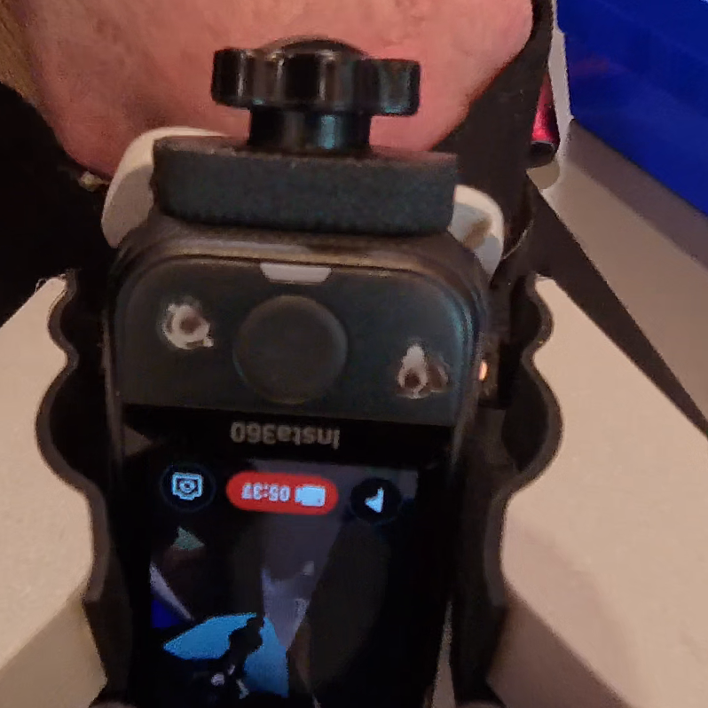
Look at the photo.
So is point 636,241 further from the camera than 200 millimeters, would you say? Yep
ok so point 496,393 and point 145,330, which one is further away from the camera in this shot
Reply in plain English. Point 496,393 is further away.
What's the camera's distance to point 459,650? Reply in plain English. It's 97 millimeters away.
